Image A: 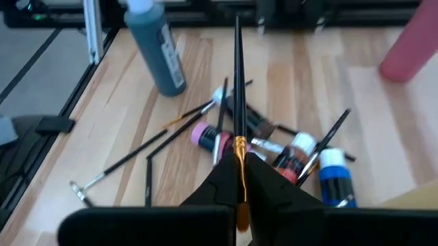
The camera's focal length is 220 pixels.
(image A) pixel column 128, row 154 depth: 0.313 meters.
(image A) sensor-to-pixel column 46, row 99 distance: 1.546 meters.
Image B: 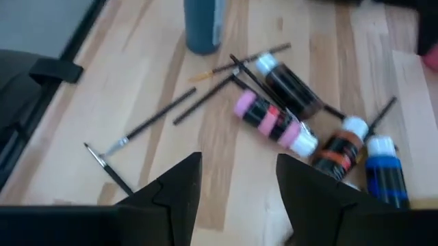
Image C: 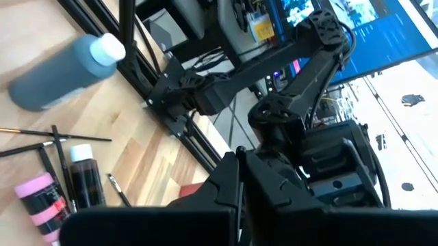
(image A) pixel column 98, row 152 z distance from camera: 0.324 meters.
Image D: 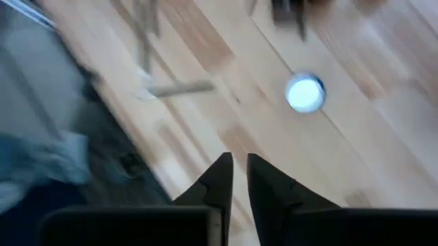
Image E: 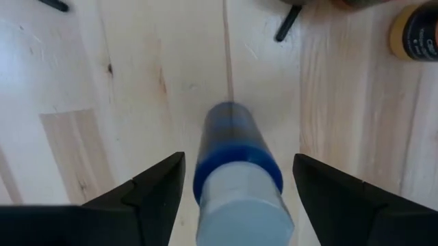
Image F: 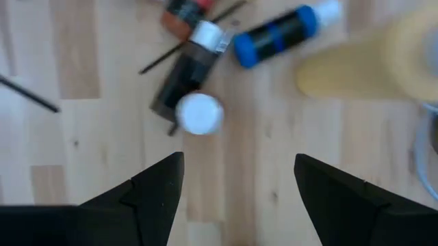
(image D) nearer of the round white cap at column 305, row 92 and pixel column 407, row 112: The round white cap at column 305, row 92.
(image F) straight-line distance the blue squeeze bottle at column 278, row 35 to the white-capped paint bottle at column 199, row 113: 0.116 meters.
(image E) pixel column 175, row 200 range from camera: 0.091 meters.
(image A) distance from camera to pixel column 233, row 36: 0.437 meters.
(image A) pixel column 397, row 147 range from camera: 0.286 meters.
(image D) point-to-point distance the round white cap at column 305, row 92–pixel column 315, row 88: 0.008 meters.
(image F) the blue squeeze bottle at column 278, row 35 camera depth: 0.203 meters.
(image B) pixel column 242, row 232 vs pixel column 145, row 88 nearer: Pixel column 242, row 232.
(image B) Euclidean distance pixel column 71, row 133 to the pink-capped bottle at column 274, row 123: 0.235 meters.
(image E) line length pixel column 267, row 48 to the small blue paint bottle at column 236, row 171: 0.096 meters.
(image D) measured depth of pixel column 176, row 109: 0.341 meters.
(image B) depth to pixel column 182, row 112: 0.277 meters.
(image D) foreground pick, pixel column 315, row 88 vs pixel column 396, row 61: Pixel column 315, row 88.
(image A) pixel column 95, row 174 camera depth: 0.305 meters.
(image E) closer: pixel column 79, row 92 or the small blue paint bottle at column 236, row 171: The small blue paint bottle at column 236, row 171.
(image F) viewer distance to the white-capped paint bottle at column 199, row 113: 0.143 meters.
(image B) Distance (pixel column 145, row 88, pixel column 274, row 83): 0.165 meters.
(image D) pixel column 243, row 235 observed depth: 0.337 meters.
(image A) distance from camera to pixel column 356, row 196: 0.259 meters.
